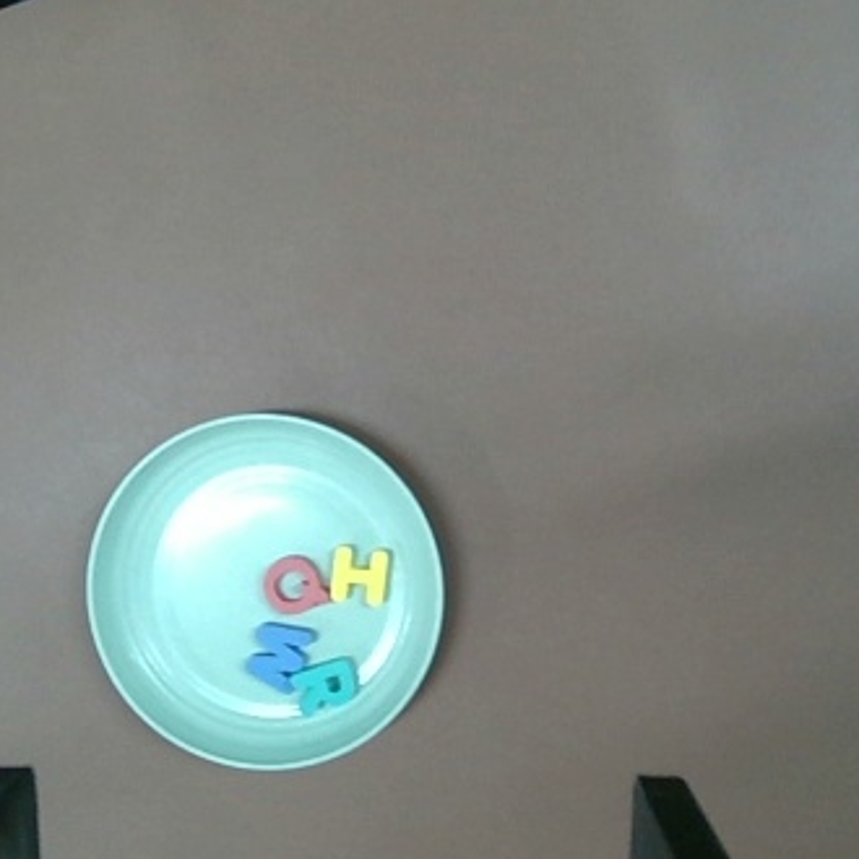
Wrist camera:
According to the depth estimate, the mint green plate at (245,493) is 58.1 cm from the camera.
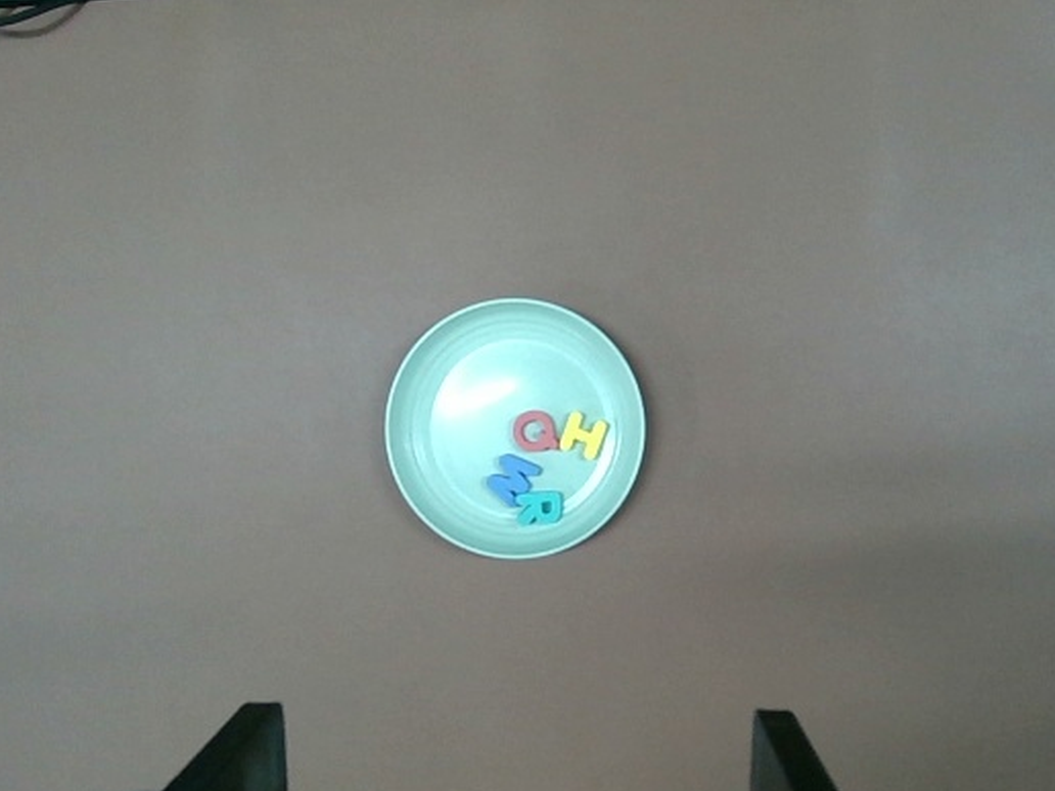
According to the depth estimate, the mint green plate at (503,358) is 62.6 cm from the camera.
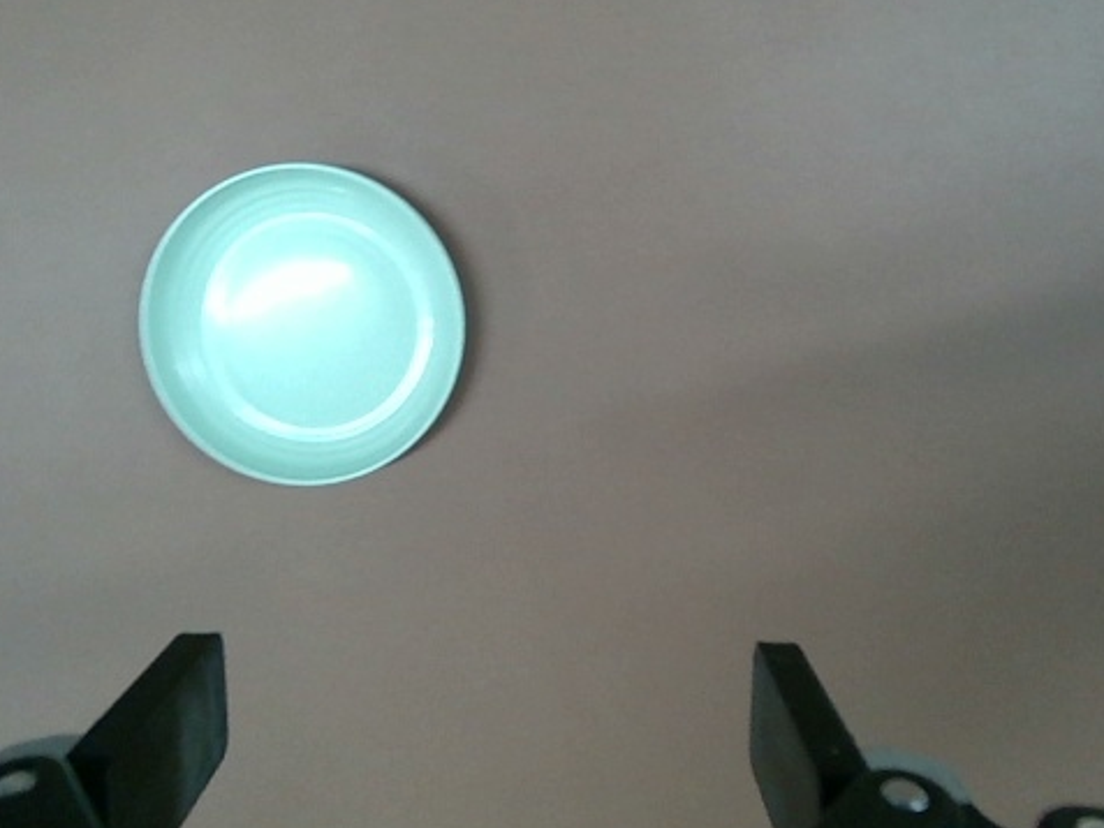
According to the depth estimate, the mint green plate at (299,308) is 57.4 cm from the camera.
